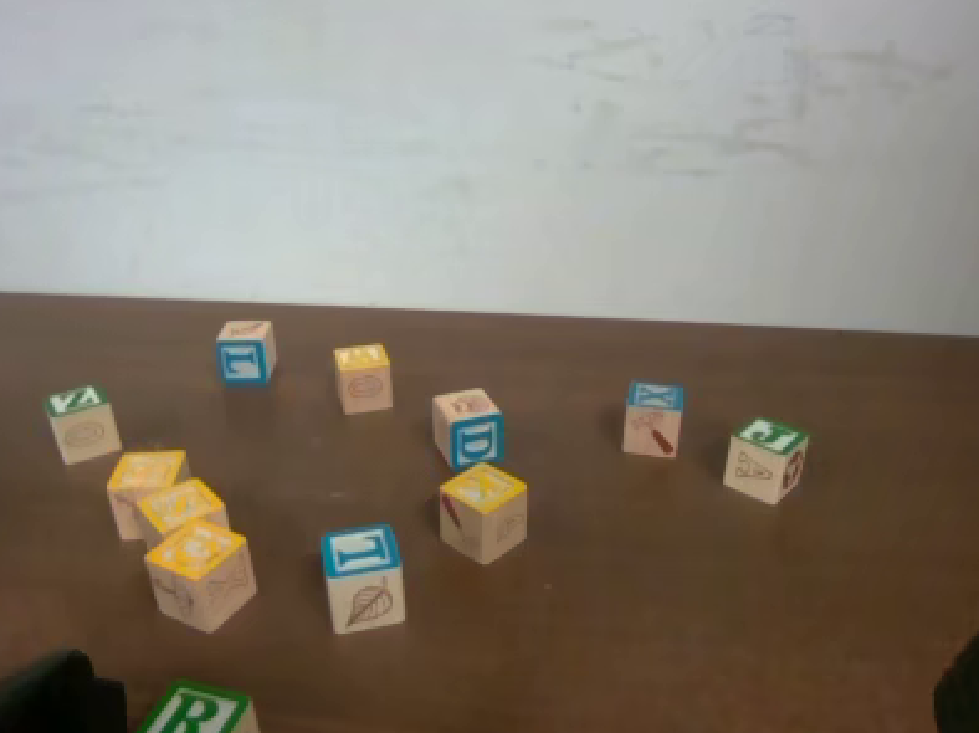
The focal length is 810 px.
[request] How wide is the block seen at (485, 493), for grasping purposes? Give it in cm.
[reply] About 3.9 centimetres.
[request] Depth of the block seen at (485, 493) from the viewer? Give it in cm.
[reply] Looks like 36.9 centimetres.
